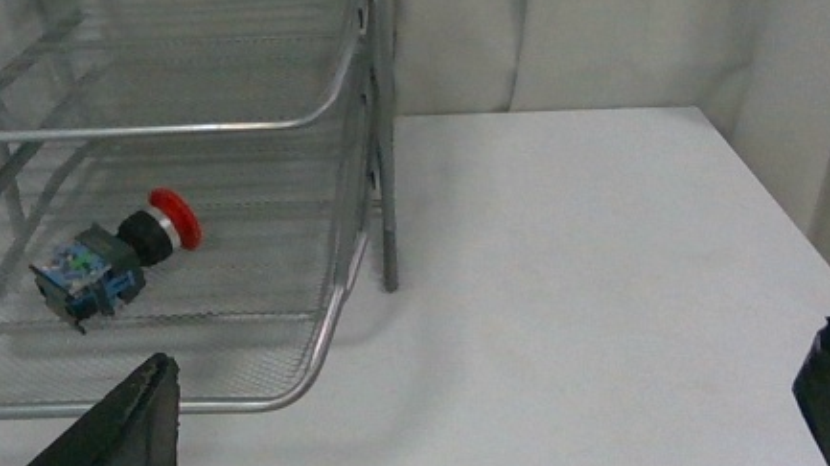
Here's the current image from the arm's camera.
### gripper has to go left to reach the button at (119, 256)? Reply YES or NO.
YES

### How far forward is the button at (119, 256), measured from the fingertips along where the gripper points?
Around 227 millimetres to go.

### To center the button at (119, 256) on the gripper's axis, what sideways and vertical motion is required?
It's 144 millimetres to the left and 145 millimetres down in the gripper's frame.

